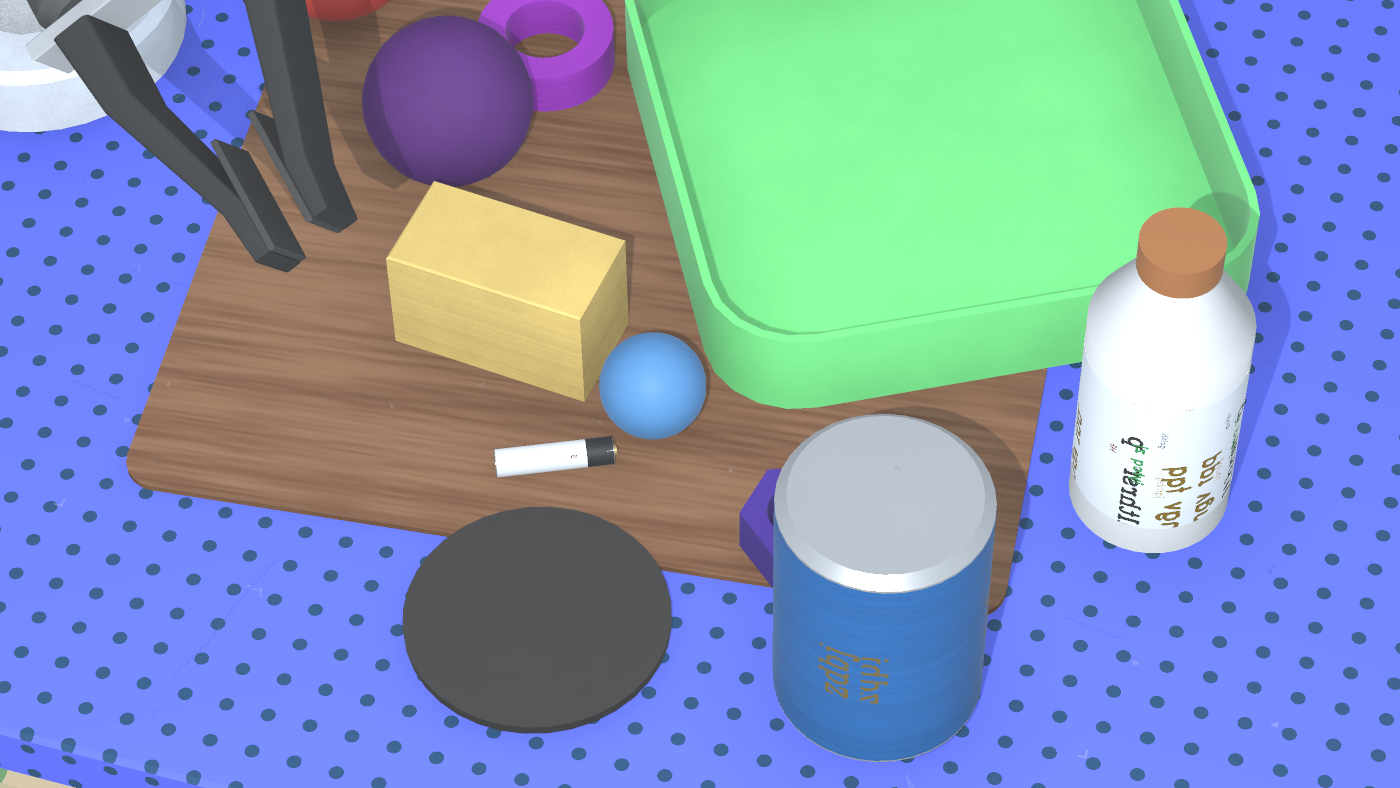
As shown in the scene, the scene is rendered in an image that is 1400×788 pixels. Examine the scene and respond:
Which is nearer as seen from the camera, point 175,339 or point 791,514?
point 791,514

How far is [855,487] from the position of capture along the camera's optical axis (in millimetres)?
1233

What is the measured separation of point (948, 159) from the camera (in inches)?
57.78

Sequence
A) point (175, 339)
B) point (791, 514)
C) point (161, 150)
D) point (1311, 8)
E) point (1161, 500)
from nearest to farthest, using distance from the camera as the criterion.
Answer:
point (161, 150), point (791, 514), point (1161, 500), point (175, 339), point (1311, 8)

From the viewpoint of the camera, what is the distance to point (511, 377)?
4.604ft

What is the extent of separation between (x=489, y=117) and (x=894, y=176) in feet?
0.537

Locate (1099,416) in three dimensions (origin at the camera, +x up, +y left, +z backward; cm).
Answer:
(-0.8, -14.1, -131.1)

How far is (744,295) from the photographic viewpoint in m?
1.425

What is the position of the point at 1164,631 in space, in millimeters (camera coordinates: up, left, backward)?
(-85, -167, -1332)

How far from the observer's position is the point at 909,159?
57.79 inches

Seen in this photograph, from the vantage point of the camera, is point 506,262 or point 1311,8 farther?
point 1311,8

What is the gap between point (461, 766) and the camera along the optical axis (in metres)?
1.300

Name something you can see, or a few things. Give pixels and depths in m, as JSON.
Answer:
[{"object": "ball", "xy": [447, 101], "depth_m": 1.415}, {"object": "box", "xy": [508, 290], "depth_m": 1.367}]

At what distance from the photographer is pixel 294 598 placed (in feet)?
4.414

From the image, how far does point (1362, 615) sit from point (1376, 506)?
0.164 ft

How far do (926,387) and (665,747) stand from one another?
0.186m

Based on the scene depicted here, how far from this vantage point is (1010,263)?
143.4 cm

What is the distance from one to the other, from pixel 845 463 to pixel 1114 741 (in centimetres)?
15.2
